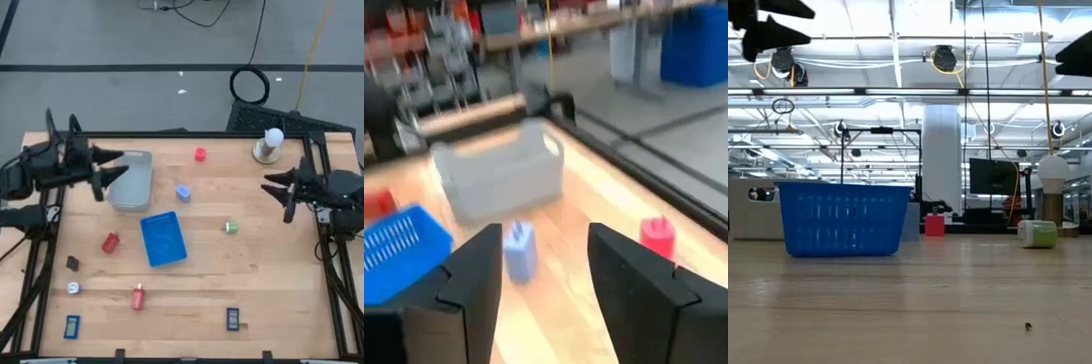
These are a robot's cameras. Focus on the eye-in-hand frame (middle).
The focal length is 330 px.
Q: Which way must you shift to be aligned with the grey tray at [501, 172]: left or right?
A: Left.
